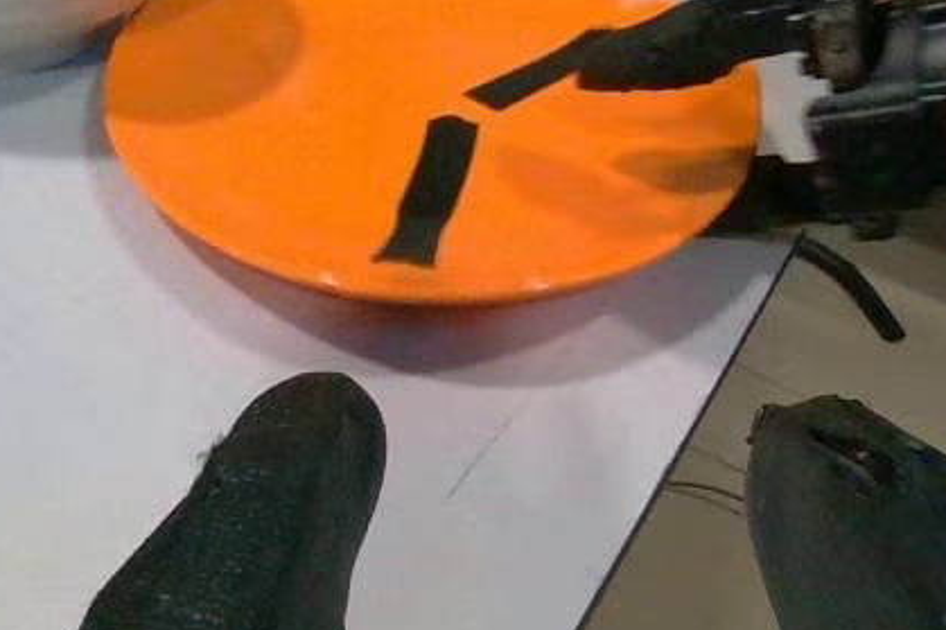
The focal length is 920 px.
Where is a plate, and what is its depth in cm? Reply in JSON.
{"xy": [292, 116], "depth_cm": 30.3}
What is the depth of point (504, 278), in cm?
24.3
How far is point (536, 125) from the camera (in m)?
0.310
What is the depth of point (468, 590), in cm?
19.6
